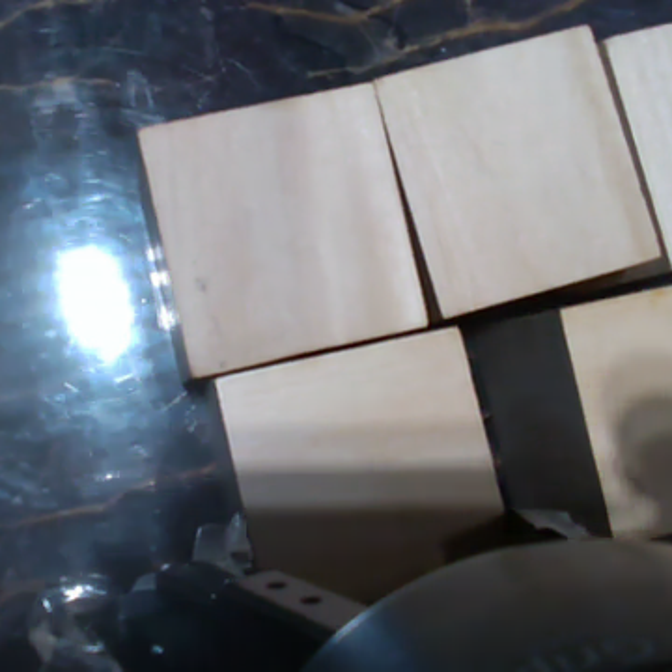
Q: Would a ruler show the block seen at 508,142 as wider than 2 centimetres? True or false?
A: True
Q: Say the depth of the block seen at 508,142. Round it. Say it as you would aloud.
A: Twenty-one centimetres
